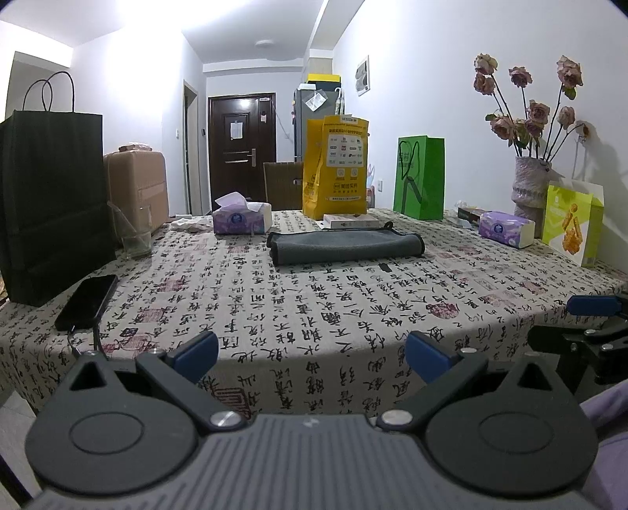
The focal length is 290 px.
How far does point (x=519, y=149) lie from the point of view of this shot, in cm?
It's about 68.4 cm away.
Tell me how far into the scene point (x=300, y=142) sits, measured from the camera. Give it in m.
That's 3.175 m.
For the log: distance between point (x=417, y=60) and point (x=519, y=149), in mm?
About 1096 mm apart.
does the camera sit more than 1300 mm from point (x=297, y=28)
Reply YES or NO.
YES
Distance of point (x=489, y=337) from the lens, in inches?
It's 11.8 in away.
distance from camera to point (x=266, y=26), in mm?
The camera is 2729 mm from point (x=266, y=26).
